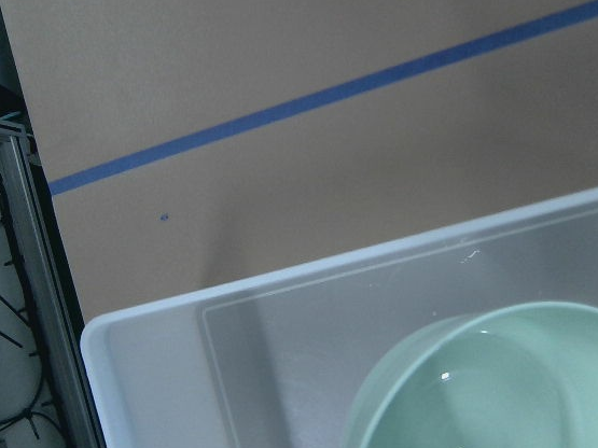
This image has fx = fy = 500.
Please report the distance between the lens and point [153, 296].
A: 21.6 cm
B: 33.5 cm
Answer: B
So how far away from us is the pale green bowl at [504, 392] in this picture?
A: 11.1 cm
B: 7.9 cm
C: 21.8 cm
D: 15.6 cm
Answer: C
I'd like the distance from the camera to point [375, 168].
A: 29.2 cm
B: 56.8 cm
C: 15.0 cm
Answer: A
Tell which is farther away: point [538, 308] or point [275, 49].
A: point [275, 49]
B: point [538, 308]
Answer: A
